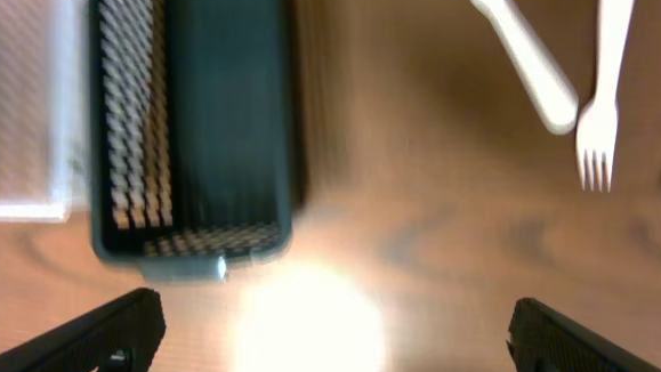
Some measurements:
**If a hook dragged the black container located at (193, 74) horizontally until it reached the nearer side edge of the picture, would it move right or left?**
left

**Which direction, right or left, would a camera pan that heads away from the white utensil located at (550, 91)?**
left

